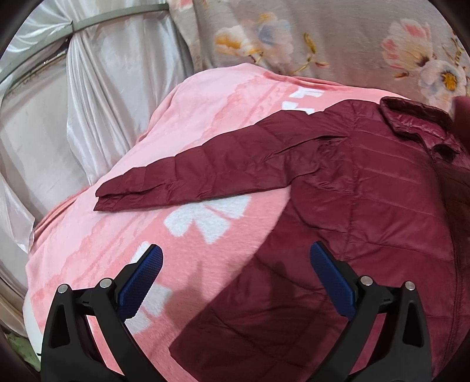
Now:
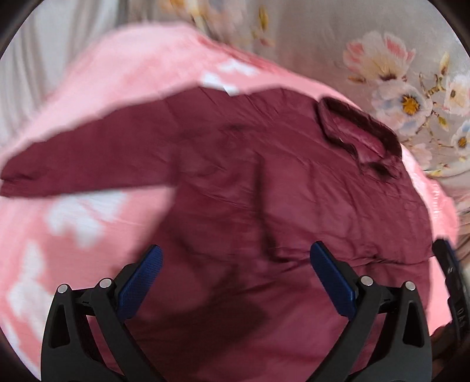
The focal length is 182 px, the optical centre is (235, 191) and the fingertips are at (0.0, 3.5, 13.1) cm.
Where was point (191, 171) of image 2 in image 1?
[304, 173]
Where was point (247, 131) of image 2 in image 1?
[334, 139]
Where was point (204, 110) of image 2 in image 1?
[295, 127]
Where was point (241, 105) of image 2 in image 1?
[322, 120]
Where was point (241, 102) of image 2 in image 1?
[320, 118]
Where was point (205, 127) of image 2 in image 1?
[303, 140]
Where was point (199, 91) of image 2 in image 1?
[284, 114]
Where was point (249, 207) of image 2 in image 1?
[353, 192]
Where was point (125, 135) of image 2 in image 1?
[234, 154]
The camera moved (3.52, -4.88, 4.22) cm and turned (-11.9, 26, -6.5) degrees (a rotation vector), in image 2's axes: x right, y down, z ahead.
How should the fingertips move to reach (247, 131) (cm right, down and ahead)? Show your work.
Match in image 1: (334, 139)
Lens distortion: too large to triangulate
Depth by eye ≈ 25.4 cm
Right of the camera ≈ 1.7 cm
Down from the camera ≈ -8.7 cm
From the fingertips = (right, down, depth) - fingertips = (1.7, -8.7, 25.4) - (0.0, 3.5, 13.1) = (1.7, -12.2, 12.3) cm
If I closed now, would that point be between the fingertips? no
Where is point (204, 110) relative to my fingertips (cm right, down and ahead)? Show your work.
Match in image 1: (295, 127)
Lens distortion: too large to triangulate
Depth by eye ≈ 24.9 cm
Right of the camera ≈ -4.6 cm
Down from the camera ≈ -12.0 cm
From the fingertips = (right, down, depth) - fingertips = (-4.6, -12.0, 24.9) - (0.0, 3.5, 13.1) = (-4.6, -15.5, 11.8) cm
If I closed now, would that point be between the fingertips? no
